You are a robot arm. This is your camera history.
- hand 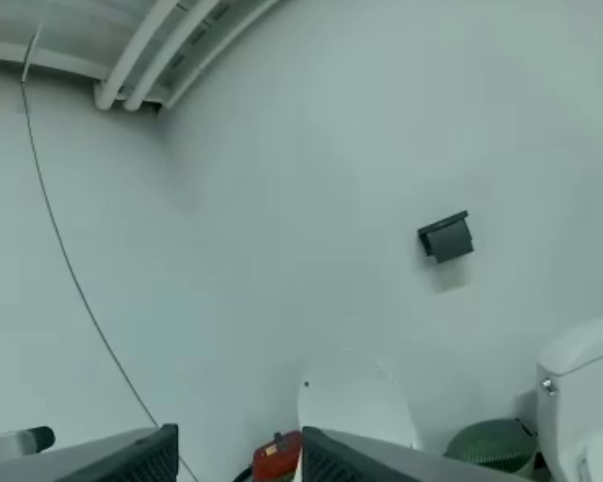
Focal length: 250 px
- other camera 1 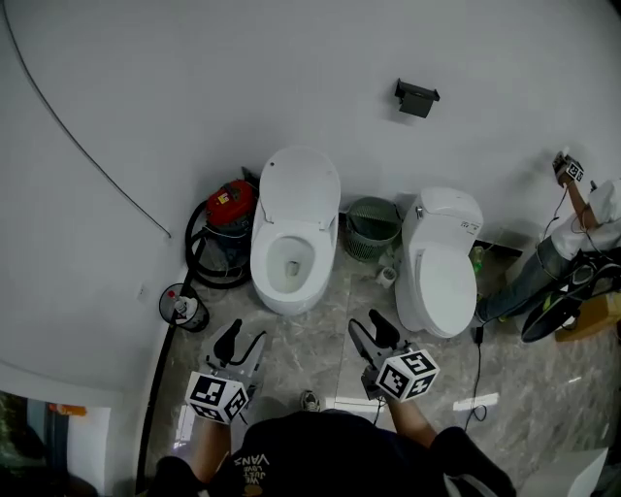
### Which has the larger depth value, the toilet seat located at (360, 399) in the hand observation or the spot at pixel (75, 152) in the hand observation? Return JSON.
{"result": "spot at pixel (75, 152) in the hand observation"}

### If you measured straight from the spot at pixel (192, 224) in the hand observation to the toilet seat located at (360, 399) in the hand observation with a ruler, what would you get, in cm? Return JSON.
{"result_cm": 131.1}

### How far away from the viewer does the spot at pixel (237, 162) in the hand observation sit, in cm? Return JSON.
{"result_cm": 137.0}

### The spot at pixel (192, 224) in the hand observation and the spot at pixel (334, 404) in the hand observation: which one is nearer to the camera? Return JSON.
{"result": "spot at pixel (334, 404) in the hand observation"}

